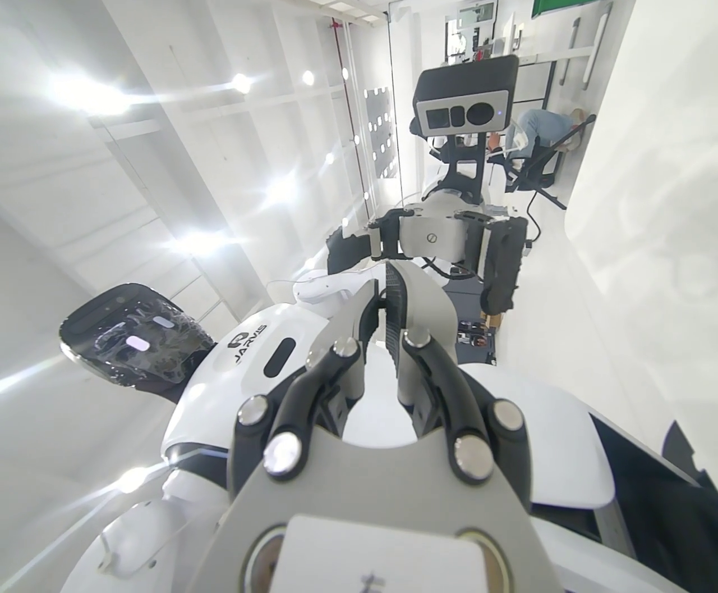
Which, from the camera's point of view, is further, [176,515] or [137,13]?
[137,13]

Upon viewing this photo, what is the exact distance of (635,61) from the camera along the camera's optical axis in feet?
1.129

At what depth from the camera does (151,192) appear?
3.162 m

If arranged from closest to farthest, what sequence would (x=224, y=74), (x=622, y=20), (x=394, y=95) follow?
(x=622, y=20) < (x=224, y=74) < (x=394, y=95)

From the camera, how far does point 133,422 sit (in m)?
3.086

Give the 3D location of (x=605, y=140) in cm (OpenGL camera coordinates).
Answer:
(36.4, 22.2, -40.5)

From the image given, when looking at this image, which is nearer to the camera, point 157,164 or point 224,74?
point 157,164

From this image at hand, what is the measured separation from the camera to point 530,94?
2607mm

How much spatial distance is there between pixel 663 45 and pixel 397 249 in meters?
0.412

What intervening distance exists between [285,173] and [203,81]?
1613mm

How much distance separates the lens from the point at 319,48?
4998 millimetres

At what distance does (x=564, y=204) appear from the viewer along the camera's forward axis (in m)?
2.100

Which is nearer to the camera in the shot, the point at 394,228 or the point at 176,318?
the point at 394,228

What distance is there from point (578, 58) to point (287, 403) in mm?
3230

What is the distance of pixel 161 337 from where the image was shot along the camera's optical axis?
1.589 feet

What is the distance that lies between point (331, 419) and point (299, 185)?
5.574 meters

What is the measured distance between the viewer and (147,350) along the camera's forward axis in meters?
0.465

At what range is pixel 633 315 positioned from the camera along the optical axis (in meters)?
0.310

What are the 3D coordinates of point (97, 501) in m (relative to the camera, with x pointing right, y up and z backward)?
(-3.112, -2.462, -2.704)

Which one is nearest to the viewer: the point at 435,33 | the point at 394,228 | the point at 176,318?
the point at 394,228

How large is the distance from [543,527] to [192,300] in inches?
185.51

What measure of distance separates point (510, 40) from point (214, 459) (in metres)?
2.868

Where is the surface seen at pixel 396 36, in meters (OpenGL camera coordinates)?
(0.324, 5.018, -5.224)
